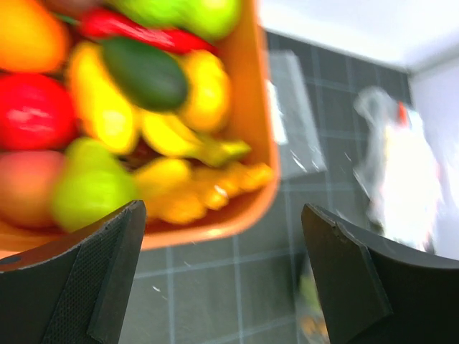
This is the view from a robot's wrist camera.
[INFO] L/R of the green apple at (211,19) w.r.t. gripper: left
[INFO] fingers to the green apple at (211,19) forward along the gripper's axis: 9 inches
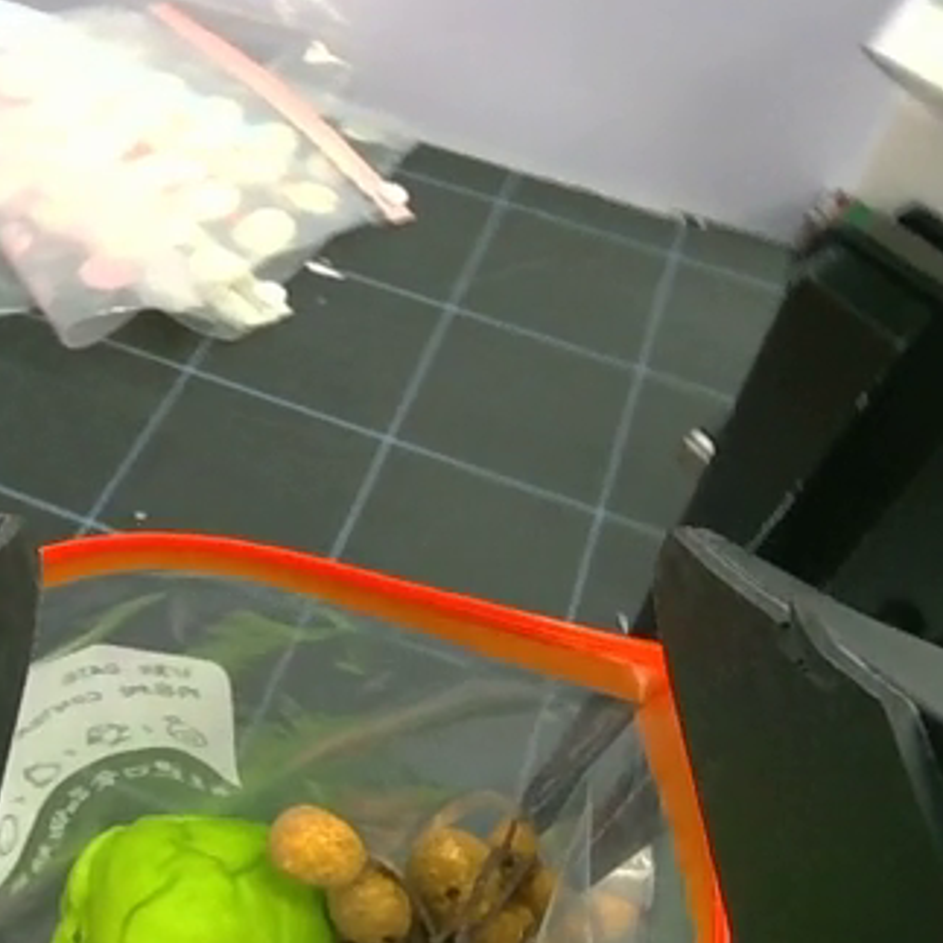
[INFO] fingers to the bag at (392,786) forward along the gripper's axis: 1 inch
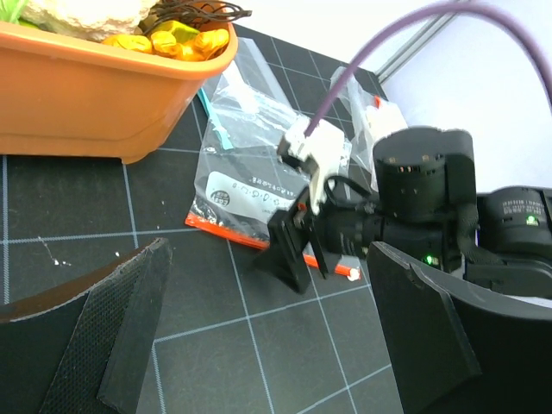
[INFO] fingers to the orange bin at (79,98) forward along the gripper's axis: 6 inches
